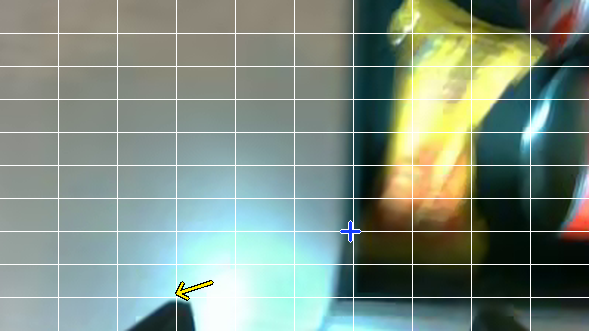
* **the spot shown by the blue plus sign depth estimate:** 25.5 cm.
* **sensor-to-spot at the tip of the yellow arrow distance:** 27.3 cm.
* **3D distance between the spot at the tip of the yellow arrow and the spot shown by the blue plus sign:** 10.3 cm.
